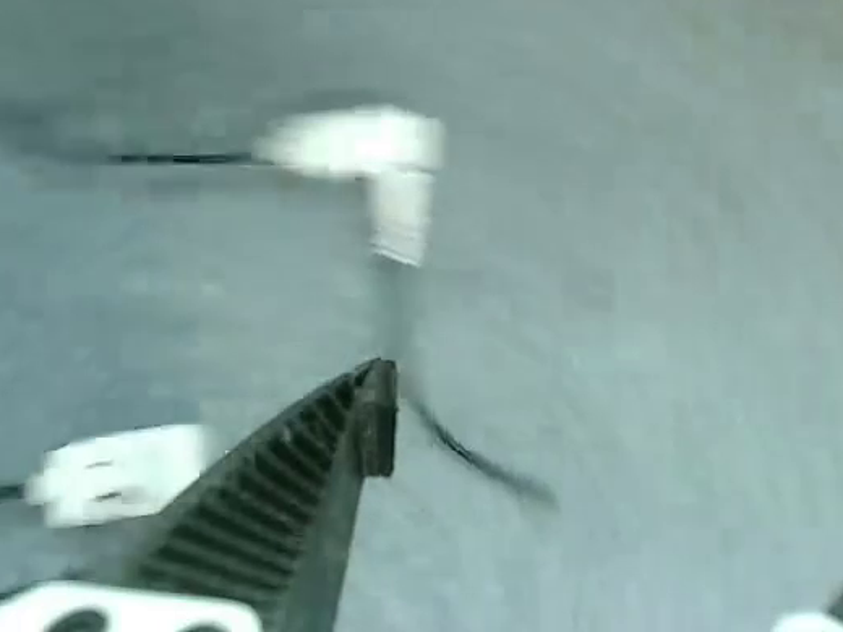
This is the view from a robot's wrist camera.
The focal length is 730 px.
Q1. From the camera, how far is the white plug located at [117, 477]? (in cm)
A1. I'd estimate 26.3 centimeters.

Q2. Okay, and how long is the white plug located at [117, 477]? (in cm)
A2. close to 6.6 centimeters

